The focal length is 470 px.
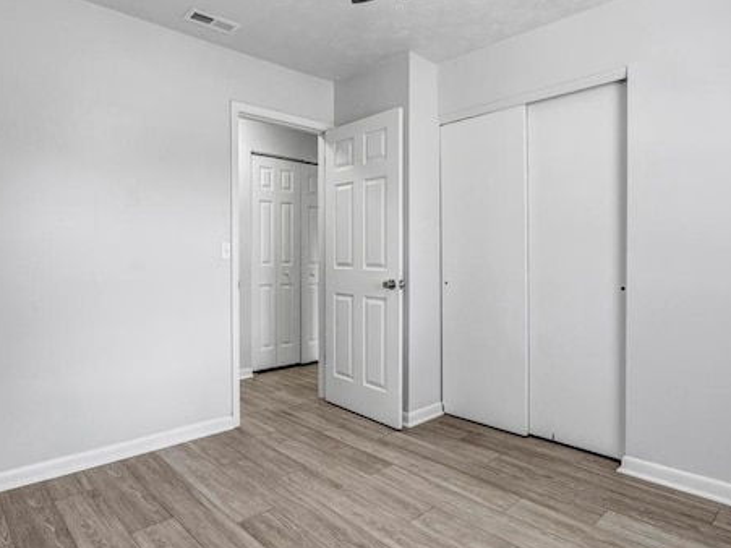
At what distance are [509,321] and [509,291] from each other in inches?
7.9

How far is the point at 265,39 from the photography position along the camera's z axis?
2937 millimetres

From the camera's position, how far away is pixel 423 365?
334 cm

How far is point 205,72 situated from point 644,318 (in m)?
2.96

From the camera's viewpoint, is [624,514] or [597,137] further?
[597,137]

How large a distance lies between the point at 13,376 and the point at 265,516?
1437 mm

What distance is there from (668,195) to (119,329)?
119 inches

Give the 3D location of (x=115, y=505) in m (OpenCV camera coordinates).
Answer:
(-1.17, 1.08, 2.14)

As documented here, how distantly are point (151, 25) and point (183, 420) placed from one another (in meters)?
2.42

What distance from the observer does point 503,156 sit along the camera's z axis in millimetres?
3109

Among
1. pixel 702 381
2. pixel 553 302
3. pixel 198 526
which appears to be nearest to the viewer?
pixel 198 526

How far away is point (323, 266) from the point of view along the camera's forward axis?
12.4 feet

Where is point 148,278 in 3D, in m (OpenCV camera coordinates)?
(-1.30, 0.02, 2.73)

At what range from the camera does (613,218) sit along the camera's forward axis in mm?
2697

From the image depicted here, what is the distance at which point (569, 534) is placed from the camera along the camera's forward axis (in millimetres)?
2011

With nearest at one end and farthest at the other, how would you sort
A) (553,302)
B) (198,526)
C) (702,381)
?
(198,526)
(702,381)
(553,302)

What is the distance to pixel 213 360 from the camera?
303 centimetres

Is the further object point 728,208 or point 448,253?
point 448,253

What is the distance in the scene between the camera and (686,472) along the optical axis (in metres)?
2.41

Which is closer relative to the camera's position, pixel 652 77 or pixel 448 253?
pixel 652 77

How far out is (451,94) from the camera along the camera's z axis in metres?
3.33

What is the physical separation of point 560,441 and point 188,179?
283cm

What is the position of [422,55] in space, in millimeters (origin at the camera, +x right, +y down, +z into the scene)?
(388, -1518, 3245)
